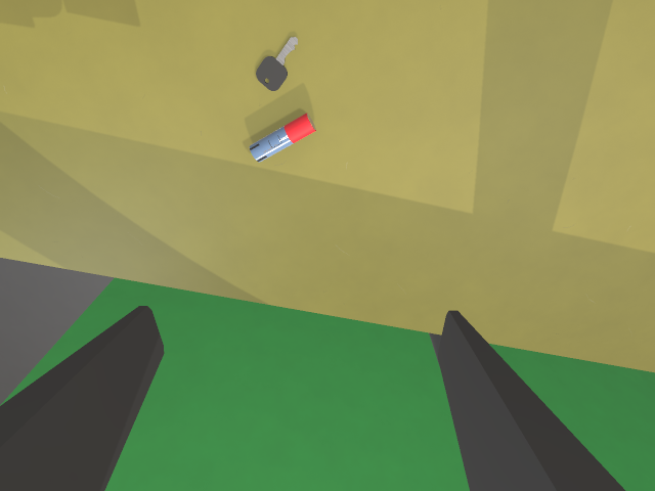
If you measured straight from the battery @ 282,137 to the key @ 275,68 with a ruler, what would you get in cm? Digits only. 5.9
closest to cam between the battery @ 282,137 and point 80,342? battery @ 282,137
So how far away from us is point 110,30 in this picture in cm? Digits only. 29.7
I want to know how far the key @ 275,68 is from the camera. Measure in cm. Digits only. 30.8
Which one is closer up, point 634,180 or point 582,52? point 582,52
